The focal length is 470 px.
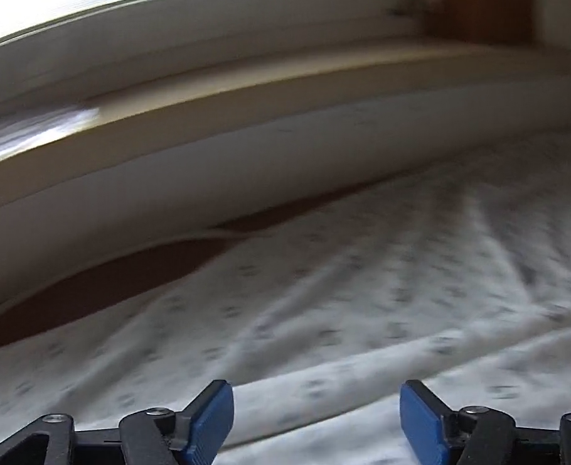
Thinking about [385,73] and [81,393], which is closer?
[81,393]

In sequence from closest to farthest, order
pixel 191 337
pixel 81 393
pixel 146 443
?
pixel 146 443
pixel 81 393
pixel 191 337

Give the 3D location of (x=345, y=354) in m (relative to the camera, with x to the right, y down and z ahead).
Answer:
(0.030, 0.061, 0.230)

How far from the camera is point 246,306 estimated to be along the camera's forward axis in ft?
0.881

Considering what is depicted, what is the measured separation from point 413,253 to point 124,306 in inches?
7.41

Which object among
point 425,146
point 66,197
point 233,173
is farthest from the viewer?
point 425,146

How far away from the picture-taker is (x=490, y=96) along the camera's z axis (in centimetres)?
42.2

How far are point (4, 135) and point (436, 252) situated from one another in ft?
1.005

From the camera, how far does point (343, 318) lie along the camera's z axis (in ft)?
0.831

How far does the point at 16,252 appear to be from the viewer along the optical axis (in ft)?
0.979

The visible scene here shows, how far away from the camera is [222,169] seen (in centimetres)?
35.1

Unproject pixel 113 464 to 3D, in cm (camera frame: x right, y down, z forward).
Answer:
(-3.7, 4.7, 8.5)

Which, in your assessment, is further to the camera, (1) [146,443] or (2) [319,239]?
(2) [319,239]

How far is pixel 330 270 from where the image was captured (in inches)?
11.47

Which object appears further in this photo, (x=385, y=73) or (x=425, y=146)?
(x=425, y=146)

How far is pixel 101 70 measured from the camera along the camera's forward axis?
14.32 inches

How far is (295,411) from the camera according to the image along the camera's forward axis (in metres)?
0.182

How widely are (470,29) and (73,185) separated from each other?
0.378 metres

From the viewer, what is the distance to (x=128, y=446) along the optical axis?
3.16 inches

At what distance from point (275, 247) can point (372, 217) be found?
3.07 inches

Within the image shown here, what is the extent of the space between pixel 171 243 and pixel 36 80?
18.6cm

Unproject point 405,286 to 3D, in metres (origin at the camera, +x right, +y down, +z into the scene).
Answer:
(0.071, 0.032, 0.271)

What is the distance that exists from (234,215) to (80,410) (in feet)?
0.668
